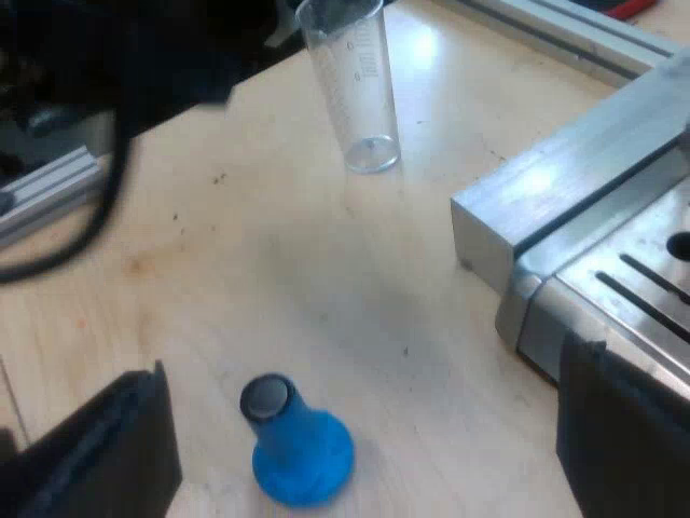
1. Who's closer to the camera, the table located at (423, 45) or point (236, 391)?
Checking the table located at (423, 45) against point (236, 391), the one with less depth is point (236, 391).
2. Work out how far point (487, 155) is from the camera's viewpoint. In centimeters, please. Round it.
The camera sees point (487, 155) at a depth of 45 cm.
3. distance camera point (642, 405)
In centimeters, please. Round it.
The estimated depth of point (642, 405) from the camera is 8 cm.
